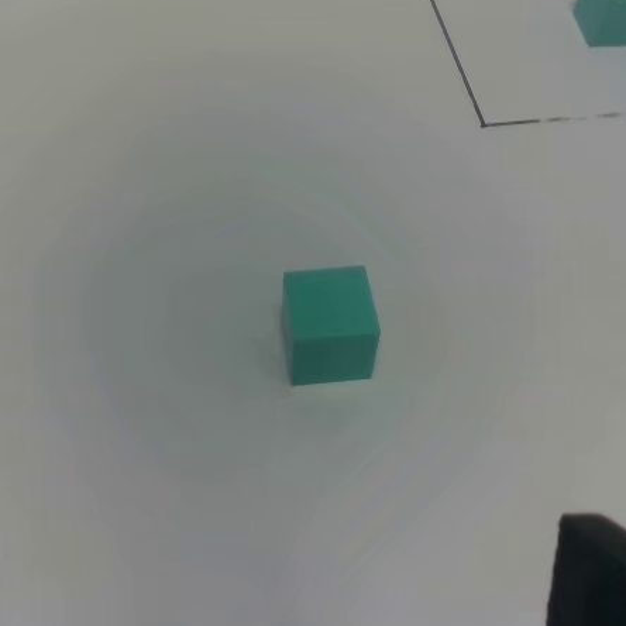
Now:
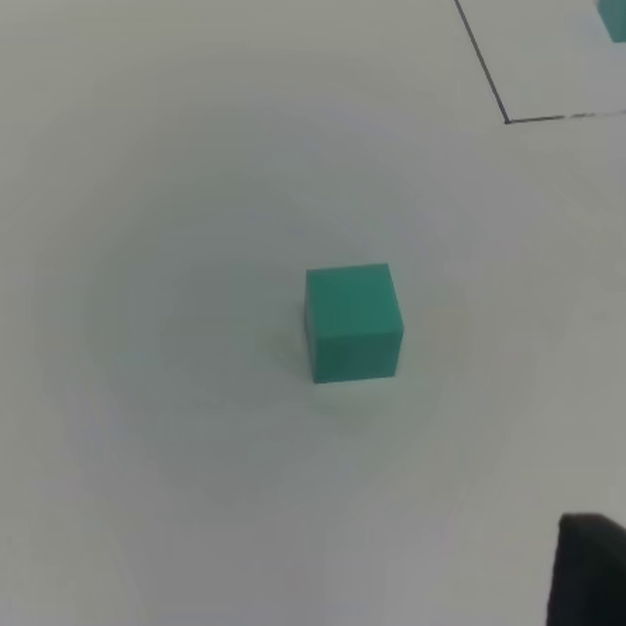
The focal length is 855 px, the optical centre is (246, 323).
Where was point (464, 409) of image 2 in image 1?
[441, 411]
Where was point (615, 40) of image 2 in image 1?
[590, 44]
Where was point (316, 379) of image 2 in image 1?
[294, 382]
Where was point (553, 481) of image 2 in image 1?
[528, 482]
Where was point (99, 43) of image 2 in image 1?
[76, 43]
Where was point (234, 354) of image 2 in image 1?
[212, 357]
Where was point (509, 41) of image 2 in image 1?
[486, 45]
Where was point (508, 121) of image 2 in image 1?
[484, 125]
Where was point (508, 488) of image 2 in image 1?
[484, 489]
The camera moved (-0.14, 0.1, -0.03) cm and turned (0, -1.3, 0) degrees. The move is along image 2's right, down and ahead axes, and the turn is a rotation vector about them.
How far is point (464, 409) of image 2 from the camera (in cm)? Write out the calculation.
Match in image 1: (441, 411)
Lens distortion: small
Corrected for the turn = (441, 411) rotated by (0, 1.3, 0) degrees = (462, 411)
Shift in x = 462 - 464 = -2 px, too small to triangulate
Depth: about 41.4 cm
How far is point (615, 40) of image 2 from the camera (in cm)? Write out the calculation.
Match in image 1: (590, 44)
Lens distortion: small
Corrected for the turn = (590, 44) rotated by (0, 1.3, 0) degrees = (613, 41)
Shift in x = 613 - 615 = -2 px, too small to triangulate
Depth: about 57.4 cm
